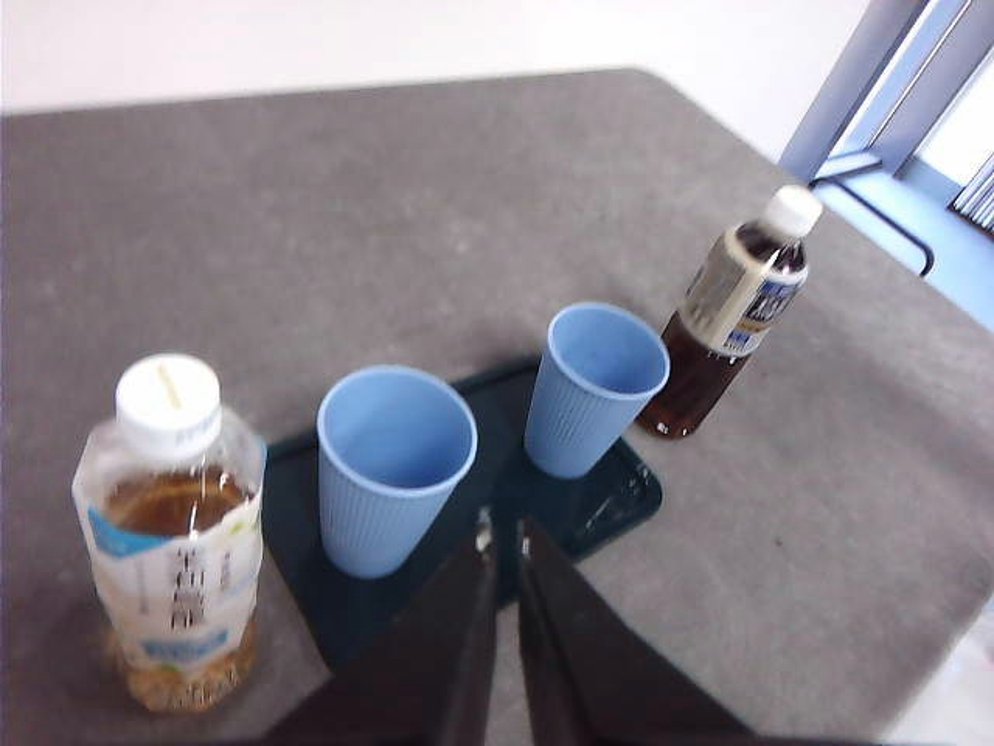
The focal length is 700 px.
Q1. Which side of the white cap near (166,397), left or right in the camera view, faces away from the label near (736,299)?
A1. left

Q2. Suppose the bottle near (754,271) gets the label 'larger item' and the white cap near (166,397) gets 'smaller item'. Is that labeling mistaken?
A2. no

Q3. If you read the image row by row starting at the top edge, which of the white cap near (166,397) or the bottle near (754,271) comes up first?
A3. the bottle

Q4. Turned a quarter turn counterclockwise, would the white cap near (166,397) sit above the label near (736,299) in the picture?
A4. no

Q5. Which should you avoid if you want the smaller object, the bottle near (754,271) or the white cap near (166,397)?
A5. the bottle

